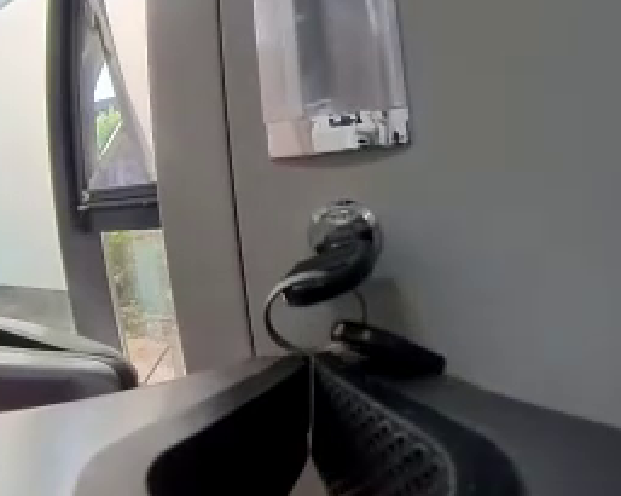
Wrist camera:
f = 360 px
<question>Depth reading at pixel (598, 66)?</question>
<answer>7.3 cm</answer>
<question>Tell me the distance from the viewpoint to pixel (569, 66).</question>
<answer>7.6 cm</answer>
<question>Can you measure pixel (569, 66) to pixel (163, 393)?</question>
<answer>13.3 cm</answer>
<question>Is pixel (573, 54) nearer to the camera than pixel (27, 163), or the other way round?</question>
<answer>Pixel (573, 54)</answer>
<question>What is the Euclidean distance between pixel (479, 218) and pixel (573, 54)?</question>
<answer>5.2 cm</answer>
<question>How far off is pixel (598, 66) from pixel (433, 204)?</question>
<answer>6.0 cm</answer>
